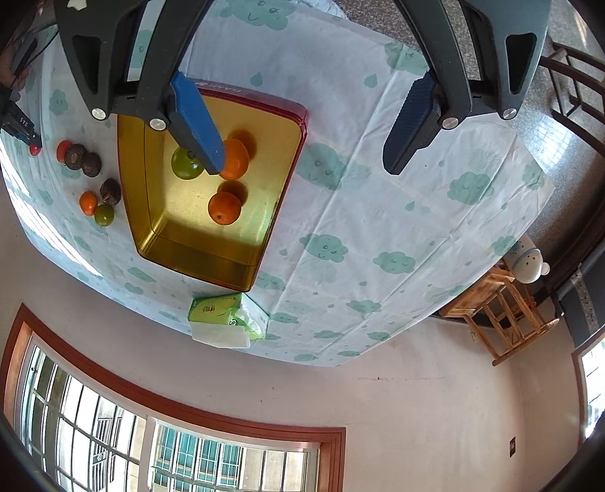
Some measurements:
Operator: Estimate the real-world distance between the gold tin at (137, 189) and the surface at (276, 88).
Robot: Approx. 20.0 centimeters.
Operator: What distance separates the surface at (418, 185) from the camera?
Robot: Approx. 22.9 centimeters.
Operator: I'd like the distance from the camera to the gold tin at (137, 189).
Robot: Approx. 22.8 centimeters.
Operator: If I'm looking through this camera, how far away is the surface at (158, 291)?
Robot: Approx. 43.1 centimeters.
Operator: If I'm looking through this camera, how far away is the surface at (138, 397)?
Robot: Approx. 50.5 centimeters.
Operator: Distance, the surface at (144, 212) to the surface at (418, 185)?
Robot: Approx. 34.5 centimeters.
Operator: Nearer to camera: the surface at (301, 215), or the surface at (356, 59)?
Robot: The surface at (356, 59).
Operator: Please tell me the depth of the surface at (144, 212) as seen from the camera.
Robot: Approx. 26.3 centimeters.
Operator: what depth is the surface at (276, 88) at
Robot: Approx. 17.5 centimeters.
